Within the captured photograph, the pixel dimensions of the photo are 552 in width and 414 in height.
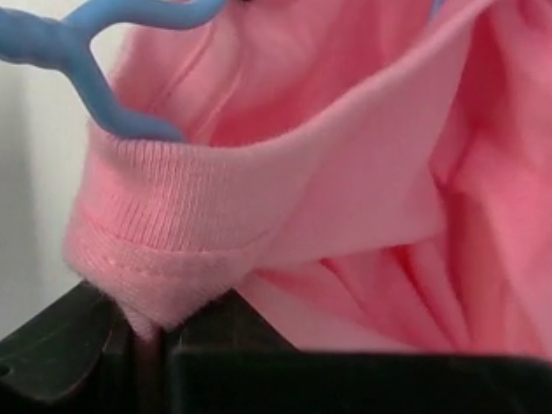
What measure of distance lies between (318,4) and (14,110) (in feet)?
0.637

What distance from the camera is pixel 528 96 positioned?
0.203 metres

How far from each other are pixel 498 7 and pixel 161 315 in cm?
15.1

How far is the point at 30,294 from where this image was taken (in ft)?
1.060

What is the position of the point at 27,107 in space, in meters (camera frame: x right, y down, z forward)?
(-0.118, -0.047, 0.312)

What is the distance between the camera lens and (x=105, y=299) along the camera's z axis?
3.87 inches

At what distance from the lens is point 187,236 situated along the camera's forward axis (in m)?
0.098

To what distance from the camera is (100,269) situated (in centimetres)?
9.8

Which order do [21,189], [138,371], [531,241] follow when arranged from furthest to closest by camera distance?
1. [21,189]
2. [531,241]
3. [138,371]

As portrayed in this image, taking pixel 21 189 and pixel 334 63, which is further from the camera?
pixel 21 189

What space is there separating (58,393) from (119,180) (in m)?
0.041

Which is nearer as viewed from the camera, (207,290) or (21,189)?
(207,290)

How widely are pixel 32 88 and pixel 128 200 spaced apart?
0.240 meters

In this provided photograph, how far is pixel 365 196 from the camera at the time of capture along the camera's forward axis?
182 mm

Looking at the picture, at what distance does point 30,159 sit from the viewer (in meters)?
0.314

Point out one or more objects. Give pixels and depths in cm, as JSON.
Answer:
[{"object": "t-shirt", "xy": [200, 203], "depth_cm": 9.9}]

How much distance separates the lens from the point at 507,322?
203 millimetres

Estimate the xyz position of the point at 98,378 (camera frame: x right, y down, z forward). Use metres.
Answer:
(-0.020, 0.019, 0.076)
